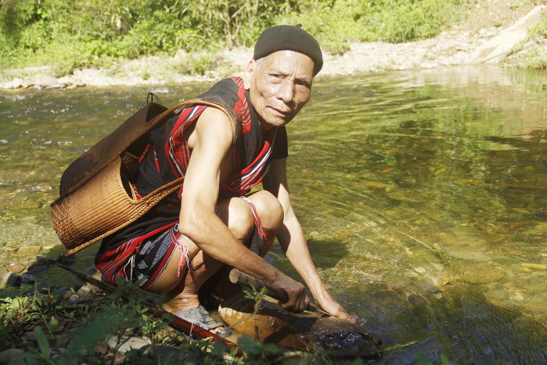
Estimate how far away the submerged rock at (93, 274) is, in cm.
271.1
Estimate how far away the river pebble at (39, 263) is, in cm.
280.1
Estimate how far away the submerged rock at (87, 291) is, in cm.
243.4
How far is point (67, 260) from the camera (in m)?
2.936
